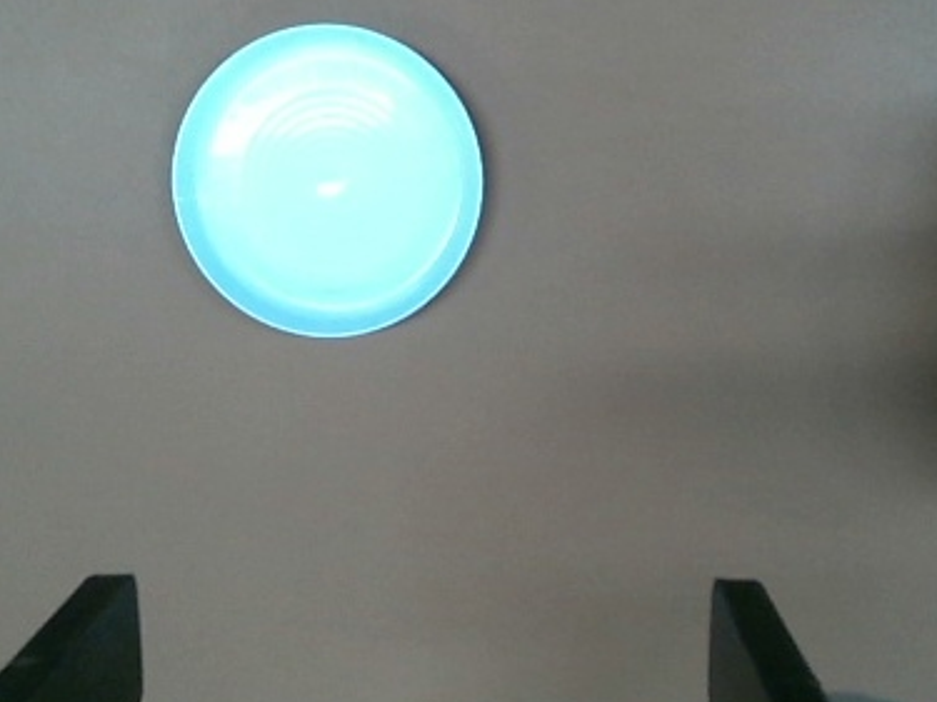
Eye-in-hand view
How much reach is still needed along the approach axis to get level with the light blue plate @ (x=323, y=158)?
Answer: 17.0 inches.
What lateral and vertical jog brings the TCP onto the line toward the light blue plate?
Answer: 3.5 inches left; 3.6 inches up.
